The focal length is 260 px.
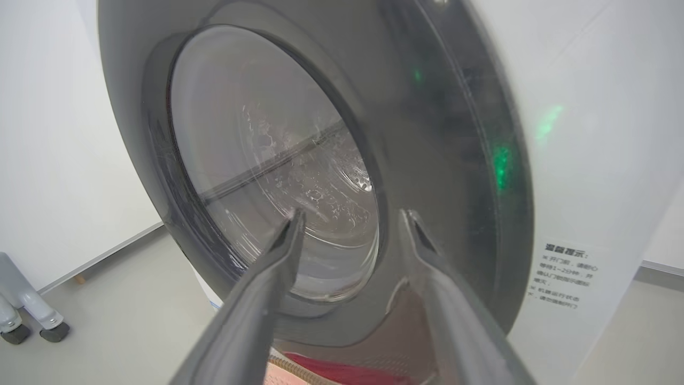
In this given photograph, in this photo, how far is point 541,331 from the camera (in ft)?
0.586

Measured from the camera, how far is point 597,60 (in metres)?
0.105

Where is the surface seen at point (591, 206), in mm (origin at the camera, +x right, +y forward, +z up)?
(130, 131, 2)

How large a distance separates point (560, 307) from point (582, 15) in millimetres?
161

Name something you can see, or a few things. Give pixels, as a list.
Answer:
- door (427, 134)

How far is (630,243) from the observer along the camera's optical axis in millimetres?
127

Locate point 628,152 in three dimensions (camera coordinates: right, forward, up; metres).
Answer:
(0.132, 0.112, 0.026)

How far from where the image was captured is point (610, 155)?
0.384 ft

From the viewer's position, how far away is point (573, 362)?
176mm

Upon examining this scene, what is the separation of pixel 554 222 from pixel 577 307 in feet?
0.200

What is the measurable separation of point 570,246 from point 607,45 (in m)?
0.101

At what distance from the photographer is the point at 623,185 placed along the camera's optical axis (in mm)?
119

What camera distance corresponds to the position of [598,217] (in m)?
0.131

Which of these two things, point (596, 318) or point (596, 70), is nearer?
point (596, 70)

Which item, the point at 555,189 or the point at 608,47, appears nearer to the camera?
the point at 608,47

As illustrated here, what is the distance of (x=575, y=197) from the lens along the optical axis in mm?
134
